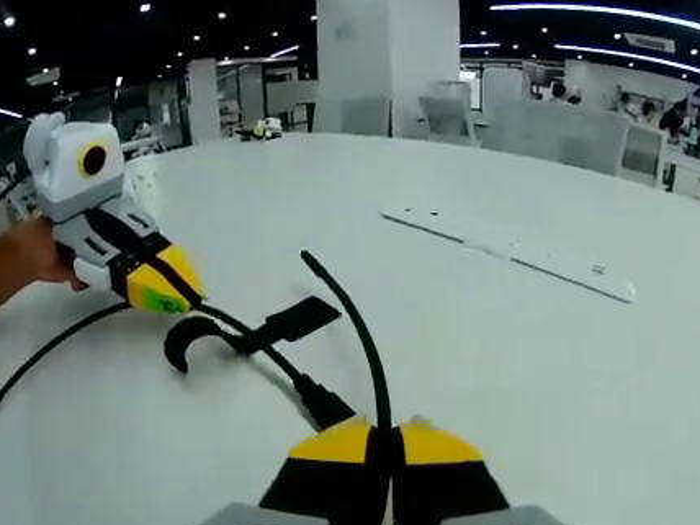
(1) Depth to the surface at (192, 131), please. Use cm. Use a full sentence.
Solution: From the viewpoint of this photo, the surface at (192, 131) is 588.1 centimeters away.
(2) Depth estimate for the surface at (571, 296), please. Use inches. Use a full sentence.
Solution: The surface at (571, 296) lies at roughly 8.9 inches from the camera.
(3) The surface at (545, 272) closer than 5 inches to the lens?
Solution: No.
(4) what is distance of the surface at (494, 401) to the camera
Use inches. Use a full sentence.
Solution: The surface at (494, 401) has a depth from the camera of 6.1 inches.
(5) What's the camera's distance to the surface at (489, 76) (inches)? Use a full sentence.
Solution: From where the picture was taken, the surface at (489, 76) is about 78.0 inches away.
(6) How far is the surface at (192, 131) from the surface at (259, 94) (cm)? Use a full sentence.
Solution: The real-world distance between the surface at (192, 131) and the surface at (259, 94) is approximately 150.9 centimeters.
